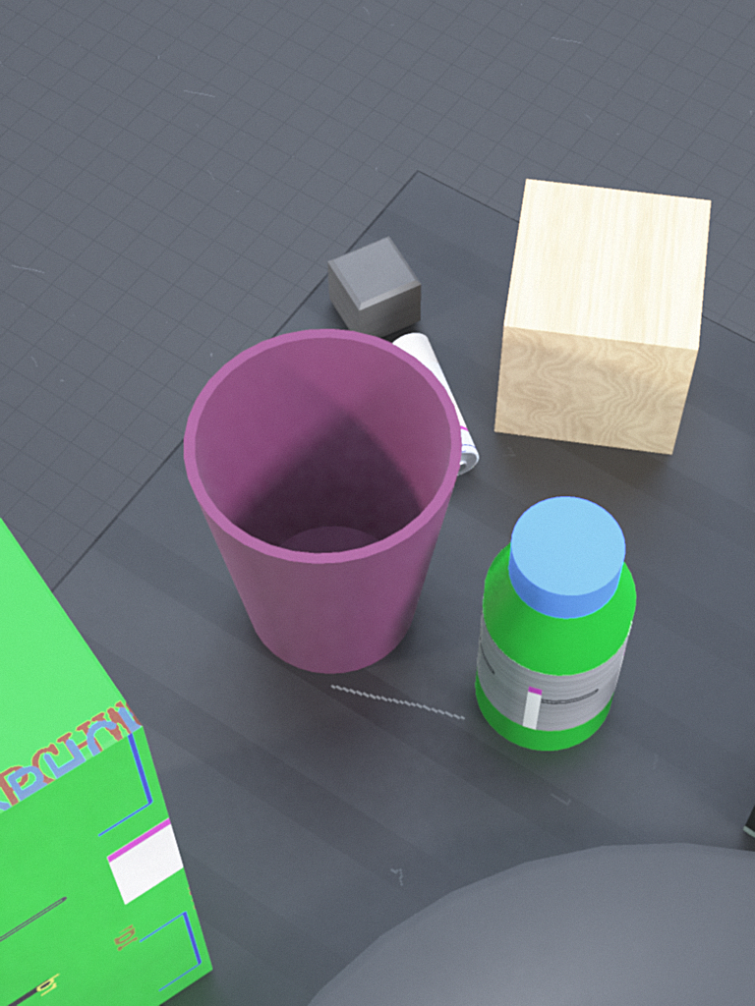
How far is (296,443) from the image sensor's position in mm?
546

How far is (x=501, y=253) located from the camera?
642 millimetres

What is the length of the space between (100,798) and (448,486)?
5.81 inches

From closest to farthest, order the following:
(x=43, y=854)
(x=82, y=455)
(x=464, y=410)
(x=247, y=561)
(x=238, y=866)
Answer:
(x=43, y=854)
(x=247, y=561)
(x=238, y=866)
(x=464, y=410)
(x=82, y=455)

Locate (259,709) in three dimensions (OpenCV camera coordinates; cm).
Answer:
(-3.6, 6.3, 55.2)

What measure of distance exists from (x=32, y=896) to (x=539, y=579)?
0.512ft

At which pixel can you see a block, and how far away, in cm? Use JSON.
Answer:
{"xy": [603, 315], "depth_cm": 55.5}

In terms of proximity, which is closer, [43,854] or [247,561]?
[43,854]

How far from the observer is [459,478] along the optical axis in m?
0.594

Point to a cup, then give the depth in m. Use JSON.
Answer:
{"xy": [325, 485], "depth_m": 0.564}

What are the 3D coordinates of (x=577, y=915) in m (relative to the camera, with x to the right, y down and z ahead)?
(0.055, 0.114, 0.499)

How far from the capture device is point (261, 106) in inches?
66.39

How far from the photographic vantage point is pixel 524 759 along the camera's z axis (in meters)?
0.543

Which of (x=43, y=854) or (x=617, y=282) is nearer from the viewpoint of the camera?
(x=43, y=854)

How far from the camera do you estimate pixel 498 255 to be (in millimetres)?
642

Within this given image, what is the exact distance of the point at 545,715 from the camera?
0.523m

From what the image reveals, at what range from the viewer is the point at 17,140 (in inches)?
65.60

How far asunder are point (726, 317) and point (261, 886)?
3.675ft

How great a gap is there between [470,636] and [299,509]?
6.7 cm
